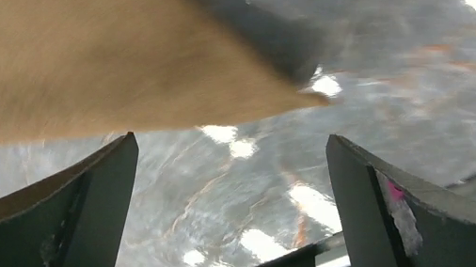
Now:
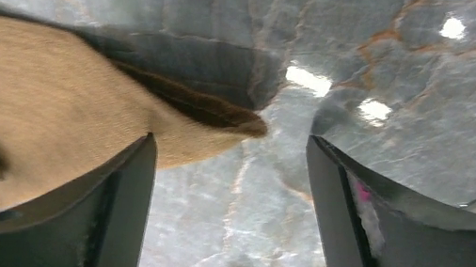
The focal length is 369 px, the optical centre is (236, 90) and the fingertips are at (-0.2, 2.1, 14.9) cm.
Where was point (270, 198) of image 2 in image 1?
[255, 179]
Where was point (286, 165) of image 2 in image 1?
[291, 147]
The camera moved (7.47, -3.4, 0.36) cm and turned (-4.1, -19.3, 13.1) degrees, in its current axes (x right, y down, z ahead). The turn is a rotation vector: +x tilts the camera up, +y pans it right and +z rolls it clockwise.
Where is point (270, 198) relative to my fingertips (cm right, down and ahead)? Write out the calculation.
In image 1: (255, 179)
Lens distortion: small
With the camera's turn undone = (255, 179) rotated by (4.1, 19.3, -13.1) degrees = (403, 136)
Parallax in x = 403 − 270 = 133 px
Pixels from centre = 403 − 236 = 167 px
Depth = (focal length × move right − pixels from centre × move ahead) / parallax = (369 × 7.47 − 167 × 0.36) / 133 = (2756.43 − 60.12) / 133 = 2696.31 / 133 = 20.3 cm
Right of the camera = (x − centre x) × depth / focal length = (270 − 236) × 20.3 / 369 = 1.9 cm
Down from the camera = (y − centre y) × depth / focal length = (198 − 90) × 20.3 / 369 = 5.9 cm
Offset = (right, down, depth) − fingertips = (1.9, 5.9, 20.3) − (-0.2, 2.1, 14.9) = (2.1, 3.8, 5.4) cm
Between the fingers? no
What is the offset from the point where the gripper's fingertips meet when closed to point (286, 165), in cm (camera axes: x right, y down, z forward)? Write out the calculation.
In image 1: (291, 147)
Lens distortion: small
With the camera's turn undone = (291, 147) rotated by (4.1, 19.3, -13.1) degrees = (439, 95)
Parallax in x = 439 − 286 = 153 px
Pixels from centre = 439 − 236 = 203 px
Depth = (focal length × move right − pixels from centre × move ahead) / parallax = (369 × 7.47 − 203 × 0.36) / 153 = (2756.43 − 73.08) / 153 = 2683.35 / 153 = 17.5 cm
Right of the camera = (x − centre x) × depth / focal length = (286 − 236) × 17.5 / 369 = 2.4 cm
Down from the camera = (y − centre y) × depth / focal length = (165 − 90) × 17.5 / 369 = 3.6 cm
Offset = (right, down, depth) − fingertips = (2.4, 3.6, 17.5) − (-0.2, 2.1, 14.9) = (2.6, 1.5, 2.6) cm
Between the fingers? no
